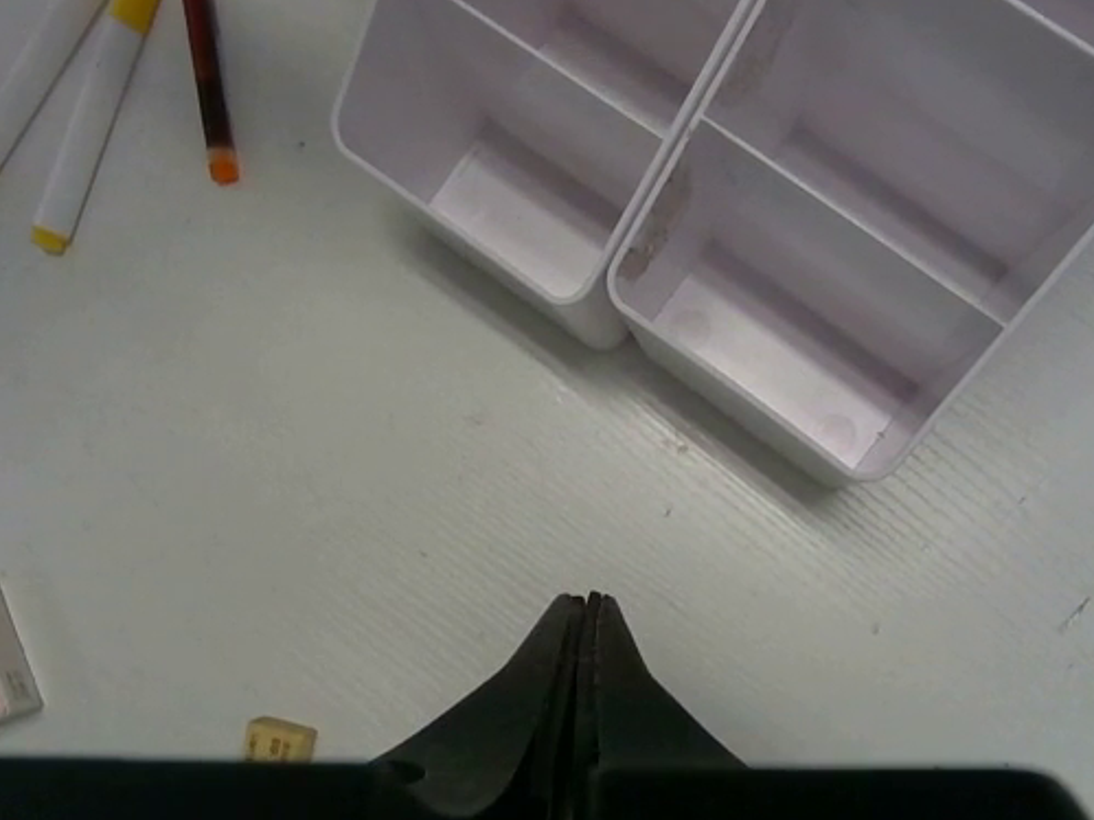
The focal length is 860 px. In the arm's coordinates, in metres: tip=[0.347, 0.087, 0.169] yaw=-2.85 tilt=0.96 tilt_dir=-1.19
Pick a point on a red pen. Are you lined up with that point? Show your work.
Red pen: pixel (200, 18)
Spot straight below the gripper: (661, 595)
Error right in the image ≈ -0.178 m
Error up in the image ≈ 0.220 m
Image right, in the arm's axes = (cos(yaw), sin(yaw)) = (cos(-2.85), sin(-2.85)) = (-0.958, -0.287)
Image up, in the arm's axes = (-sin(yaw), cos(yaw)) = (0.287, -0.958)
Move = error right · image right + error up · image up = -0.178 · (-0.958, -0.287) + 0.220 · (0.287, -0.958) = (0.234, -0.160) m
Goal = tip + move = (0.347, 0.087) + (0.234, -0.160) = (0.581, -0.073) m
Distance to move = √(0.234² + (-0.160)²) = 0.283 m
Lined up (within 0.02 m)? 0.283 ≥ 0.02, so no
